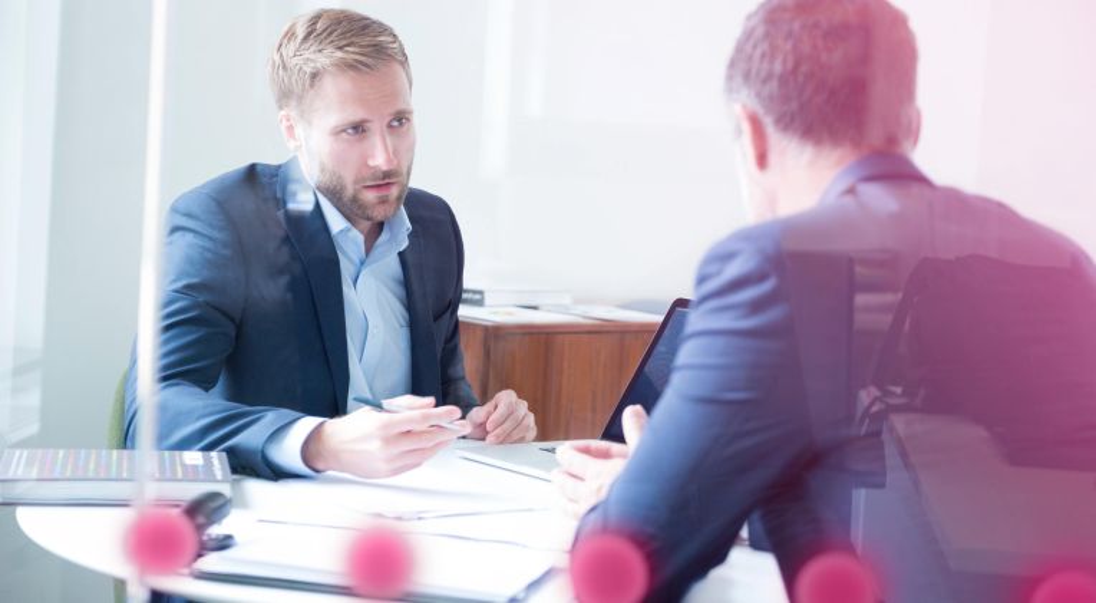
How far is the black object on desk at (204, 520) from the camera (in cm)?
141.8
